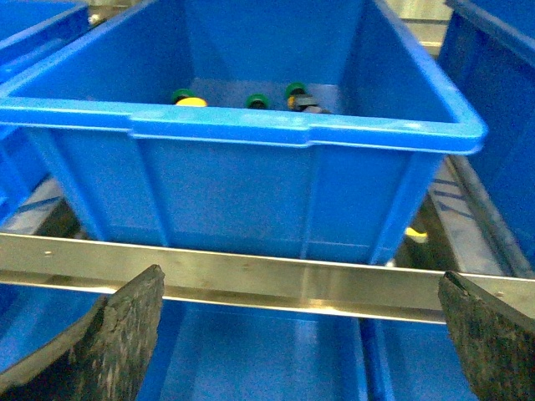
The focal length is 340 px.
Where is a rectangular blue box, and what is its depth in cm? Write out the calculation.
Location: (223, 177)
Opposite edges: (28, 131), (484, 131)
Size in the image = 484 - 28 = 456 px
Actual size ≈ 31.2 cm
Depth = focal length * actual size / size in the image = 340 * 31.2 / 456 = 23.3 cm
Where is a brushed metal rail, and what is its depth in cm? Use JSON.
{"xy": [272, 283], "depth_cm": 29.0}
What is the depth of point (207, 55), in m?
0.626
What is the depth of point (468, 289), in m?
0.089
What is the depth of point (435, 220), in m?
0.365
